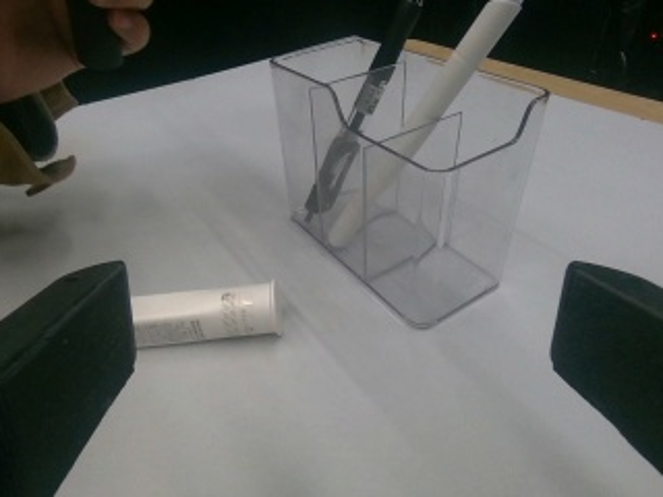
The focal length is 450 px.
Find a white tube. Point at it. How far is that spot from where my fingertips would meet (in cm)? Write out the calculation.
Where the fingertips would meet: at (329, 274), depth ≈ 11.2 cm
White tube: at (202, 313), depth ≈ 20.8 cm
Forward = object depth - fingertip depth = 20.8 - 11.2 = 9.6 cm
Right of the fingertips ≈ -5.1 cm
Down from the fingertips ≈ 2.4 cm
Straight-line distance = sqrt(forward^2 + right^2 + down^2) = sqrt(9.6^2 + (-5.1)^2 + 2.4^2) = 11.1 cm
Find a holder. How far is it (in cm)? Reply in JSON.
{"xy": [465, 208], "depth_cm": 18.0}
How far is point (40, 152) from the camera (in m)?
0.283
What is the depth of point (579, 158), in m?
0.328
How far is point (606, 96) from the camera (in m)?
0.455
